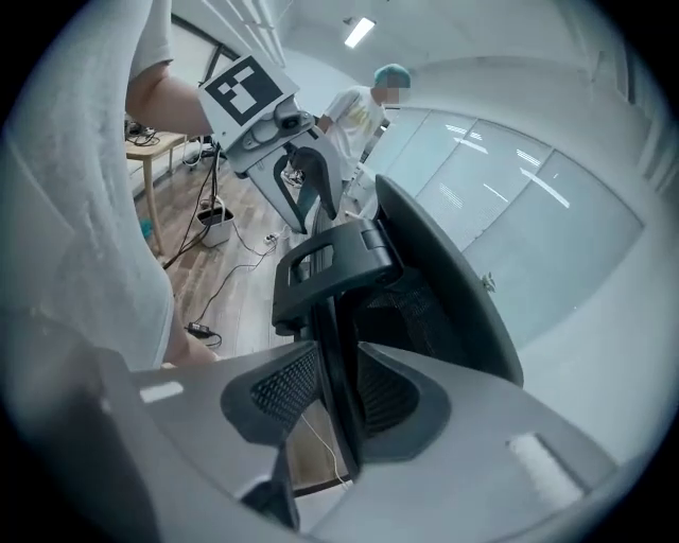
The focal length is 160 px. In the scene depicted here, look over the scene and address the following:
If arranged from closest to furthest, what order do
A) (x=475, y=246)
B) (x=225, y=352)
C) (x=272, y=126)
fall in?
(x=272, y=126) < (x=225, y=352) < (x=475, y=246)

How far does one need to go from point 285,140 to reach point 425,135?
11.273 ft

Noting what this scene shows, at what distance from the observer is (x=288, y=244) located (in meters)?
1.639

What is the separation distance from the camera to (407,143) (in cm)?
257.1

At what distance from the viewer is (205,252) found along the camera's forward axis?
1099mm

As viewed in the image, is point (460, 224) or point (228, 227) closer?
point (228, 227)

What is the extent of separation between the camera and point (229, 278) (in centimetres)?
109.6

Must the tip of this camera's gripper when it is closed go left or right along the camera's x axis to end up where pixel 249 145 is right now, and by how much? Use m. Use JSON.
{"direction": "left", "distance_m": 0.086}

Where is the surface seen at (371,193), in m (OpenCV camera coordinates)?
(0.612, -1.443, 2.921)

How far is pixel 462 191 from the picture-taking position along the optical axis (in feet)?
5.446

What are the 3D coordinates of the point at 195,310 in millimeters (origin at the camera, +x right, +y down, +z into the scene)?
(-955, 281, 830)

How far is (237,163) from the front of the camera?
13.5cm

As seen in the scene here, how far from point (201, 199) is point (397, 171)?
3.210 metres

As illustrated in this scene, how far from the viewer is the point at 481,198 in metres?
1.443

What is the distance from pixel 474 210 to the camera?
4.948 ft

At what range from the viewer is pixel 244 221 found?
60.41 inches

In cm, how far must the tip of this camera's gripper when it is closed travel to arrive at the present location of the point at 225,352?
108.0

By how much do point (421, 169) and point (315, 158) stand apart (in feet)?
9.595

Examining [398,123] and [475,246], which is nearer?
[475,246]

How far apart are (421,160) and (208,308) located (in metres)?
3.394

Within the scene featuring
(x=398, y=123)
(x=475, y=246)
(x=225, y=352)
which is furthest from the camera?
(x=398, y=123)

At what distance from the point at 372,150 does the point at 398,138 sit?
0.944m

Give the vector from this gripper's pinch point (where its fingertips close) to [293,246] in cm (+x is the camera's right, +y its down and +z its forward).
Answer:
(-47.4, -27.0, 149.0)

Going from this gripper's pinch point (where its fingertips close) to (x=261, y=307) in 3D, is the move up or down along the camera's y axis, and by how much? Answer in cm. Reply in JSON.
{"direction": "down", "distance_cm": 23.8}

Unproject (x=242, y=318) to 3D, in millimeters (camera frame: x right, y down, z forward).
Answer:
(-672, 351, 976)

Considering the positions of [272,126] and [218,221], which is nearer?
[272,126]

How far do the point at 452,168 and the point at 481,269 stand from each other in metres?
1.483
